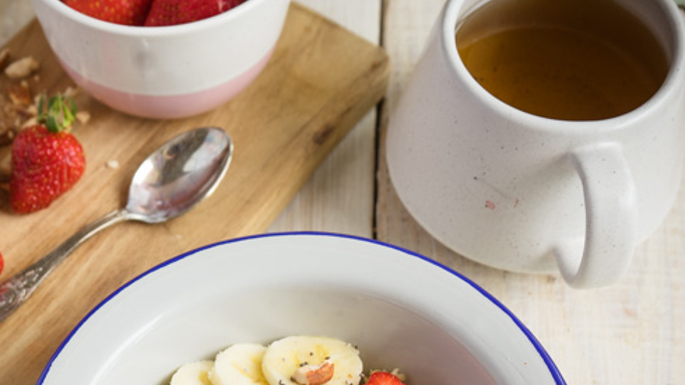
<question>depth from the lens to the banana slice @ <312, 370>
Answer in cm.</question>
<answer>~44.6 cm</answer>
